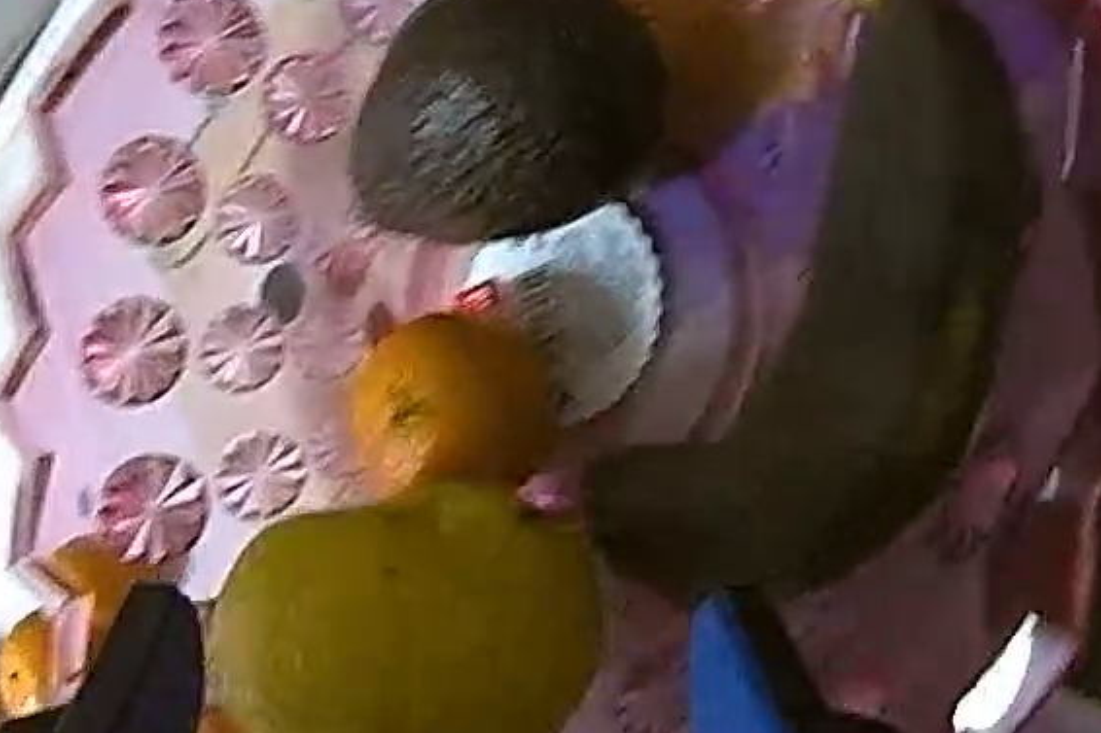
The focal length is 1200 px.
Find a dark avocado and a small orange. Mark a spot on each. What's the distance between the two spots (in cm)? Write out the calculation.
Dark avocado: at (520, 98), depth ≈ 22.8 cm
Small orange: at (444, 397), depth ≈ 24.6 cm
Offset across the image ≈ 6.1 cm
Depth offset = 24.6 − 22.8 = 1.8 cm
Straight-line distance = √(offset across the image² + depth offset²) = √(6.1² + 1.8²) = 6.4 cm
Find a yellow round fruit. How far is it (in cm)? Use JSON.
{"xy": [413, 642], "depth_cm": 18.7}
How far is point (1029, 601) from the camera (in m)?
0.139
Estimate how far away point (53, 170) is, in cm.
30.5
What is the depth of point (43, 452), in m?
0.298
